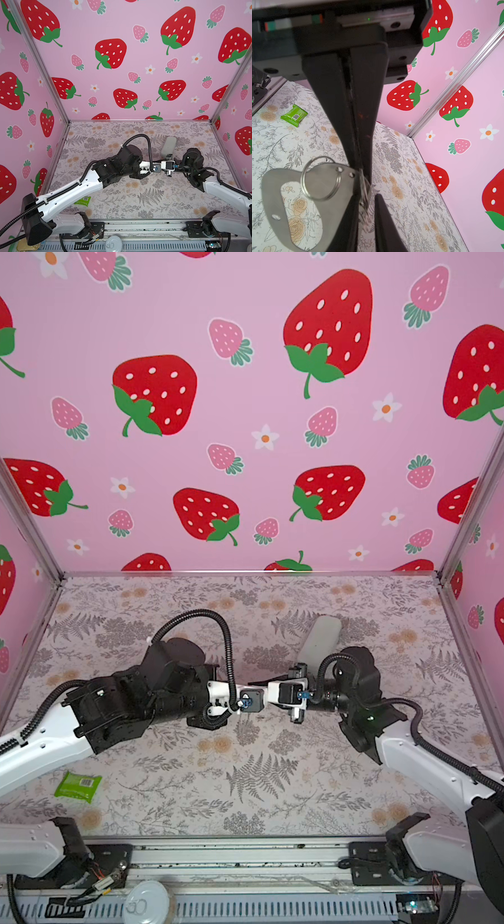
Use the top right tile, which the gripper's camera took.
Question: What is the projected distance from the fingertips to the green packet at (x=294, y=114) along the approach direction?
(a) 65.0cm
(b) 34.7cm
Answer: b

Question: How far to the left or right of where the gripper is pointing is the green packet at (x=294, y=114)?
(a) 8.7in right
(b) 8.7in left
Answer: b

